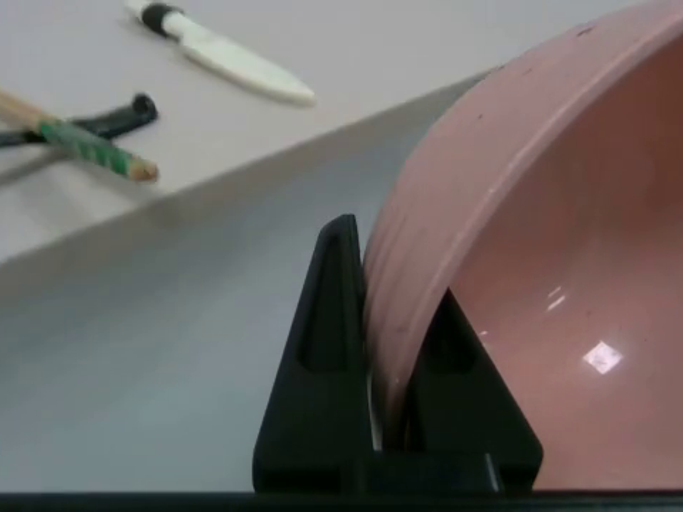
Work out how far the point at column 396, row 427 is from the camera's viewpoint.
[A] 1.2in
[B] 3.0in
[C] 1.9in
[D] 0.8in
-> B
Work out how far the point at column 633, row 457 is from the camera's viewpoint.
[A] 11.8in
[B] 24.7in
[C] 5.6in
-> C
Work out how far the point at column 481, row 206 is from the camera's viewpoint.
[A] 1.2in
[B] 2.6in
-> B
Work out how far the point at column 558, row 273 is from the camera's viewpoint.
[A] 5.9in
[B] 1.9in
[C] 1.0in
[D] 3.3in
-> A
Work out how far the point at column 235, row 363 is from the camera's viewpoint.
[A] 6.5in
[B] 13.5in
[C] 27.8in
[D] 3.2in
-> B
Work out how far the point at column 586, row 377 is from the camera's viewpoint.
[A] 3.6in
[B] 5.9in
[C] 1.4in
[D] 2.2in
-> B
